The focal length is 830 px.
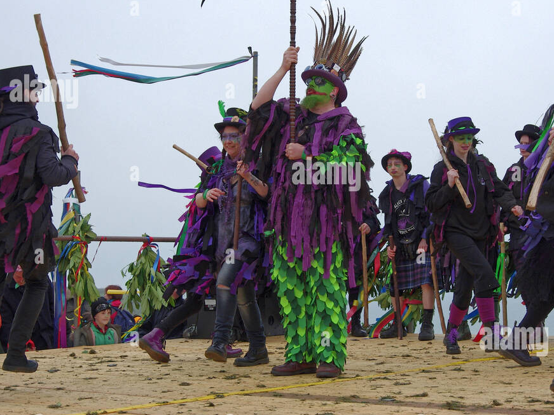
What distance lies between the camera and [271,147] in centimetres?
565

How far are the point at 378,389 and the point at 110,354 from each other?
320cm

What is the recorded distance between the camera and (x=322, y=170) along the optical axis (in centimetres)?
530

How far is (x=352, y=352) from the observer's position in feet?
24.2

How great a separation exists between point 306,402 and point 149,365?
2.44 metres

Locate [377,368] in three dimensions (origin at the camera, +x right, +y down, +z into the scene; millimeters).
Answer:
(716, 1152, 5886)

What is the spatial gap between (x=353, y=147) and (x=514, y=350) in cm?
191

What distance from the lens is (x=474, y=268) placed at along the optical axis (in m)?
6.56

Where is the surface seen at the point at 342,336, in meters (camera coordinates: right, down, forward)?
(0.43, 0.84, 5.41)

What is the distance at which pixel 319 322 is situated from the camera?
537 centimetres

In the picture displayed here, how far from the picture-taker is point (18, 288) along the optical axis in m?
8.35

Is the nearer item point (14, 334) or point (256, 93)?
point (14, 334)

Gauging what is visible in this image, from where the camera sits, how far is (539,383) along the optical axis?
482 cm

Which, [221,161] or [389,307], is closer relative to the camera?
[221,161]

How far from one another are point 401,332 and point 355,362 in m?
2.78

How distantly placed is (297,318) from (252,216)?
2.98ft

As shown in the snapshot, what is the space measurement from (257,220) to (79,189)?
146 cm

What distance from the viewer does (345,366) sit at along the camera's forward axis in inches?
238

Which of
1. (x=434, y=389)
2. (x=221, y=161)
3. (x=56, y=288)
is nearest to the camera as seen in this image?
(x=434, y=389)

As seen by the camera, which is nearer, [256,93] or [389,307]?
[256,93]

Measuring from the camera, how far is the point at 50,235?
16.0 ft

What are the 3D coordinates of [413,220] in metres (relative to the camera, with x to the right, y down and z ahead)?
(1.45, 0.14, 8.76)

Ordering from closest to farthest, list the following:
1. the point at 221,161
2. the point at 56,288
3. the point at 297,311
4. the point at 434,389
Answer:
the point at 434,389
the point at 297,311
the point at 221,161
the point at 56,288
